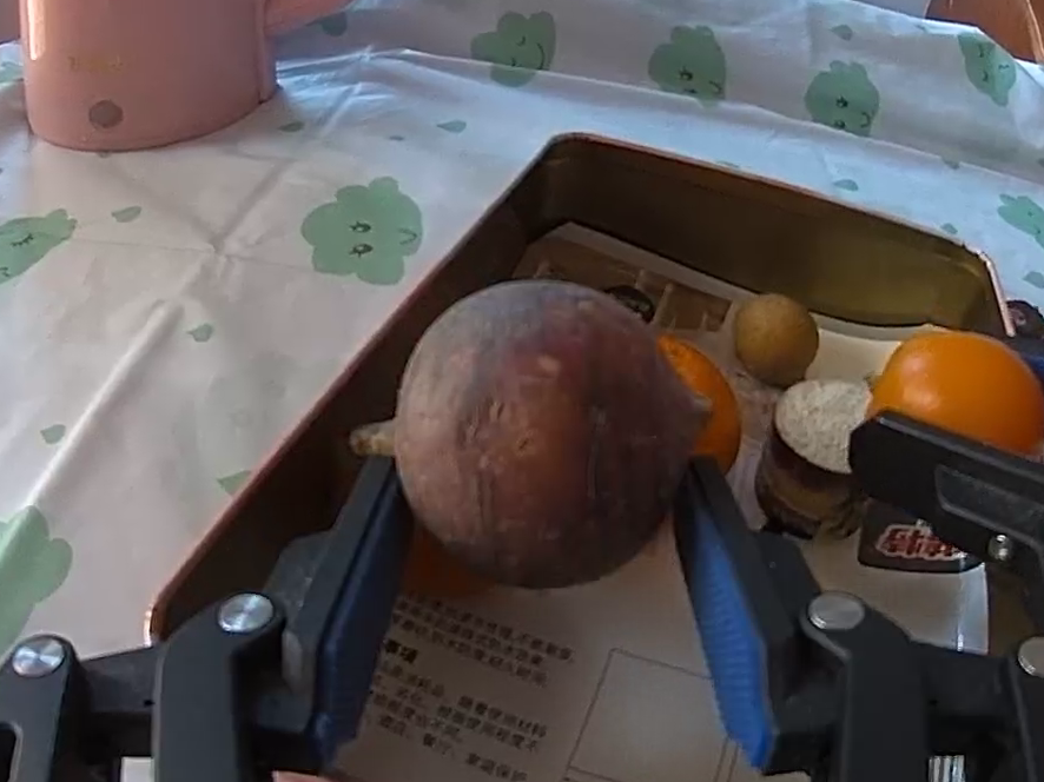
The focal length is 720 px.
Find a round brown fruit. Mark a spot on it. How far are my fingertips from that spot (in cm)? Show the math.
Where the fingertips would meet: pixel (540, 481), depth ≈ 13.1 cm
Round brown fruit: pixel (546, 431), depth ≈ 9.4 cm
Forward = object depth − fingertip depth = 9.4 − 13.1 = -3.7 cm
Right of the fingertips ≈ 0.1 cm
Down from the fingertips ≈ -1.7 cm
Total distance = √(forward² + right² + down²) = √((-3.7)² + 0.1² + (-1.7)²) = 4.1 cm
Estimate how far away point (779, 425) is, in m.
0.159
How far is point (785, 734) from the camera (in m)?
0.062
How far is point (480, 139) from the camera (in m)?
0.324
